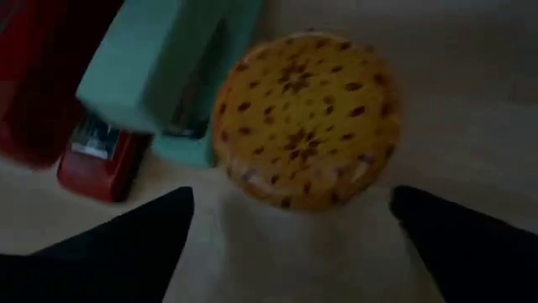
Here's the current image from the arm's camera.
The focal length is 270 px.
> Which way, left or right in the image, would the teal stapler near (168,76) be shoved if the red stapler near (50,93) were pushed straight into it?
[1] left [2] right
2
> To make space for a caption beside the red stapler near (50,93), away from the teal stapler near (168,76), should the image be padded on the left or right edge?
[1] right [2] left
2
